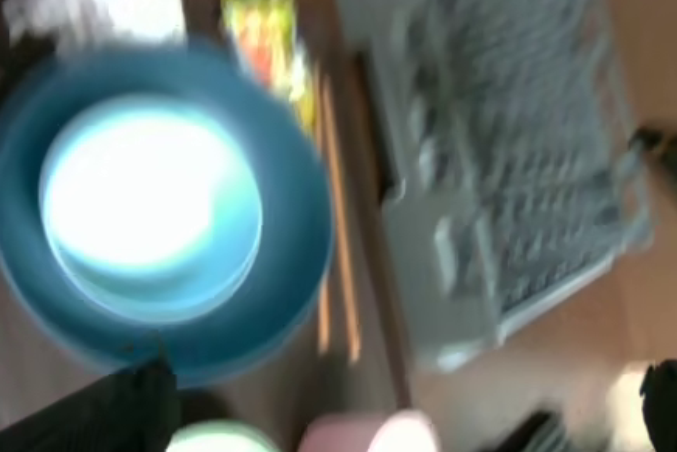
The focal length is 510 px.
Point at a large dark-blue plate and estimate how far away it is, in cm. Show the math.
Pixel: (215, 345)
Endpoints: (150, 49), (164, 355)
Apparent size = sqrt((164 - 150)^2 + (355 - 49)^2) = 306 px
Physical size ≈ 18.3 cm
Depth = focal length * physical size / apparent size = 510 * 18.3 / 306 = 30.5 cm
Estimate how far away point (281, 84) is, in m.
0.410
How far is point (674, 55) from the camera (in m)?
0.815
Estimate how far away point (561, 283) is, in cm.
61.3
